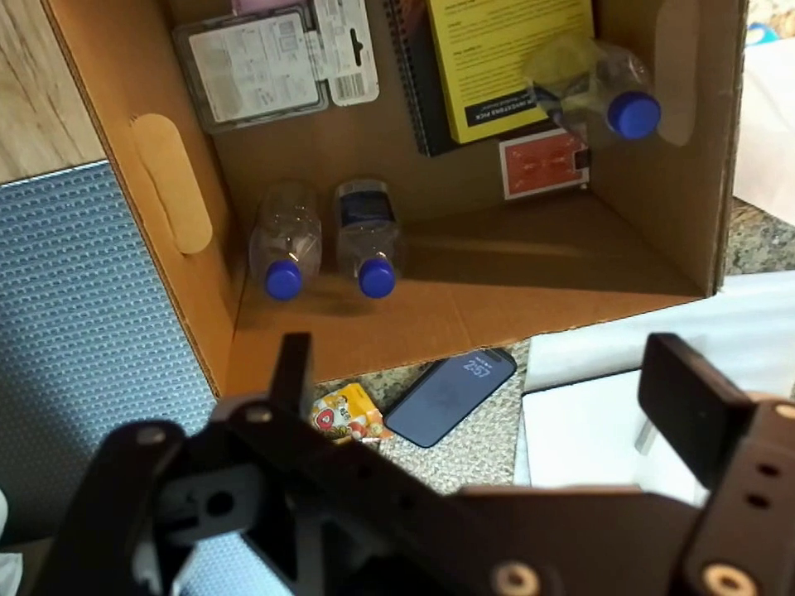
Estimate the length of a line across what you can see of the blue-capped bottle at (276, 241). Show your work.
True span: about 6.2 cm
Endpoints: (250, 241), (320, 241)
Span in the image = 320 - 250 = 70 px
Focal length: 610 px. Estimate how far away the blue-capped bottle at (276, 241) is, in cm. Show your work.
Depth = focal length * true span / span in the image = 610 * 6.2 / 70 = 54.0 cm
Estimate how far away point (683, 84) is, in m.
0.439
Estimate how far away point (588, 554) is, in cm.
8.3
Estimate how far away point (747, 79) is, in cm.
57.6
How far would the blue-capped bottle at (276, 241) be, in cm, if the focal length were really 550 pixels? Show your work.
Depth = focal length * true span / span in the image = 550 * 6.2 / 70 = 48.7 cm
